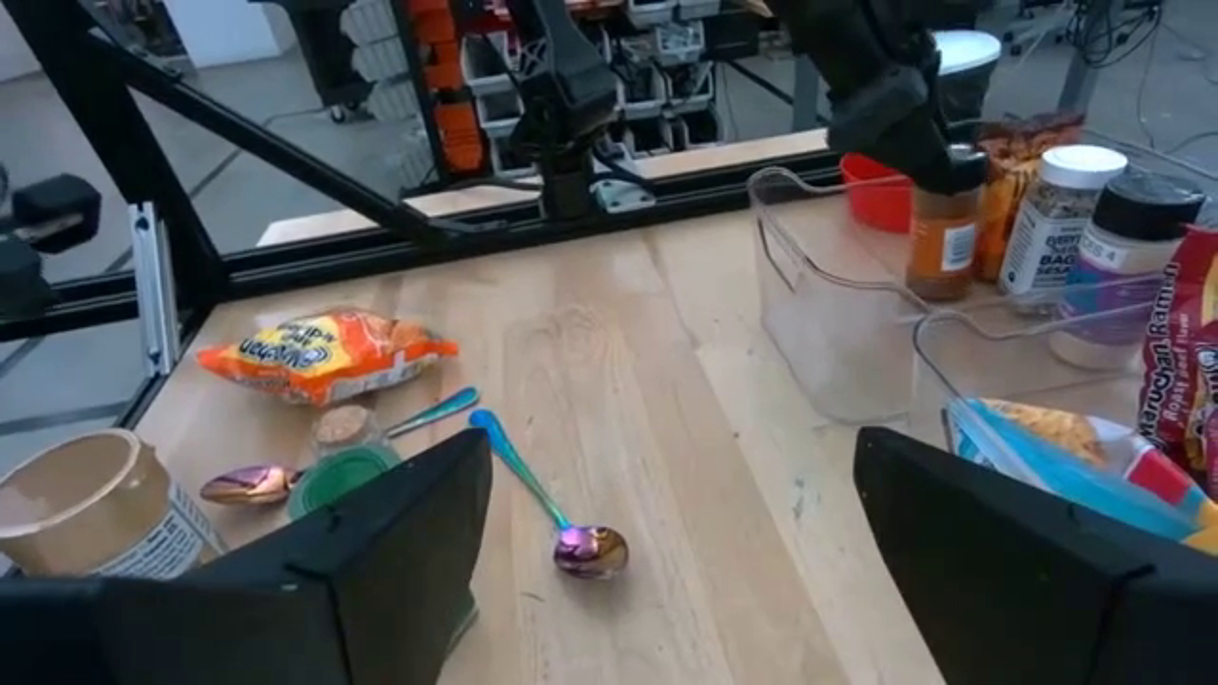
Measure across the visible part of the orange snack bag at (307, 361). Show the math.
Real span ≈ 14.1 cm
Endpoints: (234, 380), (431, 331)
Span in pixels = √((431 − 234)² + (380 − 331)²) = 203 px
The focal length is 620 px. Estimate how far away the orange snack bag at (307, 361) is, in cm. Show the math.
Distance from the camera = focal length × real span / span in pixels = 620 × 14.1 / 203 = 43.1 cm
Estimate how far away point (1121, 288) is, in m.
0.355
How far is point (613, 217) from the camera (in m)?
0.611
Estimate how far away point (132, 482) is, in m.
0.252
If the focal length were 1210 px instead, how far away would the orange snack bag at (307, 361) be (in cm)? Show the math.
Distance from the camera = focal length × real span / span in pixels = 1210 × 14.1 / 203 = 84.0 cm
